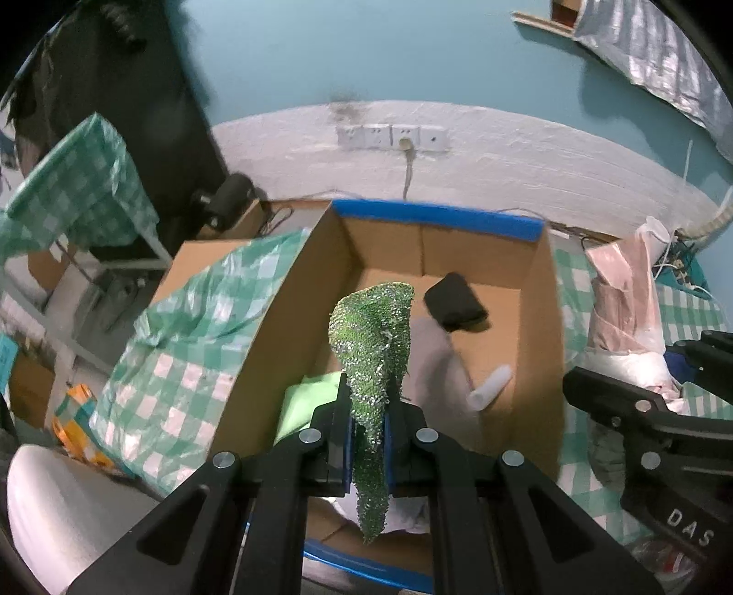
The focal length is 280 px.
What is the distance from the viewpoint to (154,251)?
1.879 feet

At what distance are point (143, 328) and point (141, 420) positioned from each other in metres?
0.135

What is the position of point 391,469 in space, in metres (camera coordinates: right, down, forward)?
(0.007, 0.045, 0.068)

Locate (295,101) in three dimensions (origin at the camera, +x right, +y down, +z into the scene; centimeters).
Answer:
(-21.4, -63.8, 67.6)

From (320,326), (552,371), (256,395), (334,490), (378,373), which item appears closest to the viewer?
(334,490)

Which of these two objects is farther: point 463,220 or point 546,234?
point 463,220

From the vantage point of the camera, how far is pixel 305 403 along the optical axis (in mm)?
245

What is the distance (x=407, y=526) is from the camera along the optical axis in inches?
6.11

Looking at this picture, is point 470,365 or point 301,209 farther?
point 301,209

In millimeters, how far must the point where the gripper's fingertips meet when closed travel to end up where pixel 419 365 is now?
132

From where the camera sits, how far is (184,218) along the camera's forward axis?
805 mm

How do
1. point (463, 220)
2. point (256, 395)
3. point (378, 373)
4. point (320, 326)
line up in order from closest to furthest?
1. point (378, 373)
2. point (256, 395)
3. point (463, 220)
4. point (320, 326)

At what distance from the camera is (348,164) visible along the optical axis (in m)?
0.856

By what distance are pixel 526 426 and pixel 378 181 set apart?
2.905 feet

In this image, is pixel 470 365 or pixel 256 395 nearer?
pixel 256 395

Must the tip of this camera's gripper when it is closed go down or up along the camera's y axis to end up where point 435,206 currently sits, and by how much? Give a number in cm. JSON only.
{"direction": "up", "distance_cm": 13.2}

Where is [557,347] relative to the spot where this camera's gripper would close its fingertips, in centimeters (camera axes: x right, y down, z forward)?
(13.9, -0.6, 3.7)

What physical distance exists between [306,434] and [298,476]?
1.8 centimetres

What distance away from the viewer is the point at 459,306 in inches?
10.26

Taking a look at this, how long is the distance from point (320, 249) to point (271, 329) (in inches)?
3.85

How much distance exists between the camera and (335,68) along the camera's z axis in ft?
1.868

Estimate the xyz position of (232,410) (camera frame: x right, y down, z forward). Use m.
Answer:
(-0.098, 0.076, 0.184)

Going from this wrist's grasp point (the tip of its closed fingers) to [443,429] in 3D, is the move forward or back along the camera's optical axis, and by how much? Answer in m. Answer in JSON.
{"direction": "forward", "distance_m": 0.070}

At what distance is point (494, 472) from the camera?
6.4 centimetres

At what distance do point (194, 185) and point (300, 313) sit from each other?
0.886m

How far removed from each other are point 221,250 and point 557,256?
517 mm

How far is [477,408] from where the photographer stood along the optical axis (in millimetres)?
208
